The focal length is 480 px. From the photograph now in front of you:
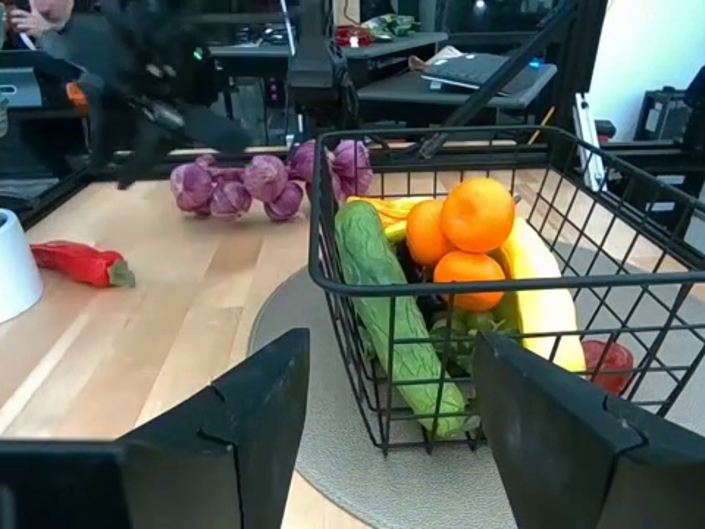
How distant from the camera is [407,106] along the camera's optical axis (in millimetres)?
963

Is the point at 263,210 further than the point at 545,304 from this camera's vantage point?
Yes

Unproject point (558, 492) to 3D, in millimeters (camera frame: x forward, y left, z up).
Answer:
(70, -31, -34)

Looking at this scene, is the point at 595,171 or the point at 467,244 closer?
the point at 467,244

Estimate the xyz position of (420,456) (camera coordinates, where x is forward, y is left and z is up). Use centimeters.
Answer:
(27.2, -3.9, -11.0)

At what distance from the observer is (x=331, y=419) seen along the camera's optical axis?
0.966 feet

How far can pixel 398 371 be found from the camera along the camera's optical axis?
257 mm

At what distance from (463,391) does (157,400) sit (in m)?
0.196

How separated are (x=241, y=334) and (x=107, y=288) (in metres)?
0.161

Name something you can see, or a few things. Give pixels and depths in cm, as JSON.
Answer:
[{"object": "cucumber", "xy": [410, 343], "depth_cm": 23.3}]

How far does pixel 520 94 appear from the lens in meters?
0.877

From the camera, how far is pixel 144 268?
1.559 ft

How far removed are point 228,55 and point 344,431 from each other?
1.002 m

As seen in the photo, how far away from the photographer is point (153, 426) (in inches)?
2.45

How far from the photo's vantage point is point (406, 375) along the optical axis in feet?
0.835

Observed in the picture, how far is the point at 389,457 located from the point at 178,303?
23.8cm

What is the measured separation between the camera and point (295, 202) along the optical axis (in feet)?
1.816

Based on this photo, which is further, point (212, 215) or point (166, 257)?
point (212, 215)
